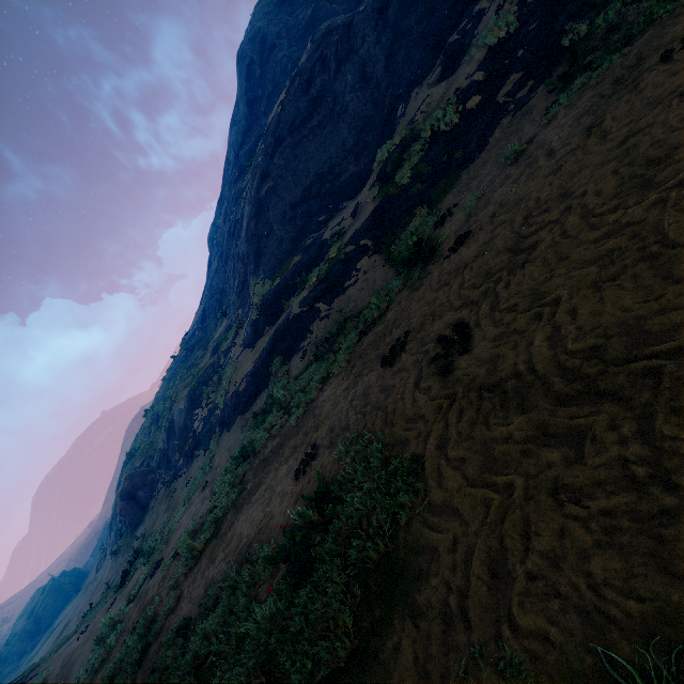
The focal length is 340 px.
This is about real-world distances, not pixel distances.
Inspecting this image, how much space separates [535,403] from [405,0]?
21.3 m

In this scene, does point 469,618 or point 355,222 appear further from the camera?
point 355,222

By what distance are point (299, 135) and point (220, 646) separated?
73.2ft

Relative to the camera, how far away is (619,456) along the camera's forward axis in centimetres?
201

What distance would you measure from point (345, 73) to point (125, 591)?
2671 centimetres

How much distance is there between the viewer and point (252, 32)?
32594mm

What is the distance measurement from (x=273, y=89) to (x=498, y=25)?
2549 cm

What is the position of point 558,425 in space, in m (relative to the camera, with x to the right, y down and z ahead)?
(1.57, 0.61, 2.48)

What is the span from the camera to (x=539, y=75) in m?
9.19

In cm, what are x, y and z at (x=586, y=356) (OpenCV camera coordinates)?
(192, 11, 269)

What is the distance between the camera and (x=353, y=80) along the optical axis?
60.0 feet

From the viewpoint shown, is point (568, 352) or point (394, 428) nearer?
point (568, 352)

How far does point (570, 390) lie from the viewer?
2.59 m

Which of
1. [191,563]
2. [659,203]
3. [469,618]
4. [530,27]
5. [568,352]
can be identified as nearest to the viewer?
[469,618]

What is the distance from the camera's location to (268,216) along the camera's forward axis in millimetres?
20703

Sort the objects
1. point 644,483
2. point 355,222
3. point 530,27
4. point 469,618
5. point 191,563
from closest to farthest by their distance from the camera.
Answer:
point 644,483 < point 469,618 < point 191,563 < point 530,27 < point 355,222

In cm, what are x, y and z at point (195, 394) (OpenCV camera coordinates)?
(-1028, 370, 2392)

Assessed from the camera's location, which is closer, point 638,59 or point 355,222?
point 638,59

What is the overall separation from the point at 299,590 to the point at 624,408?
331 cm

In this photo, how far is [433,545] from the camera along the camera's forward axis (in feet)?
8.91

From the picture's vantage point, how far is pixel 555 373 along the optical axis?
283cm

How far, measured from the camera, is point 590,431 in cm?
226

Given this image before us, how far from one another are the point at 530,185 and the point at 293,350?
10241mm
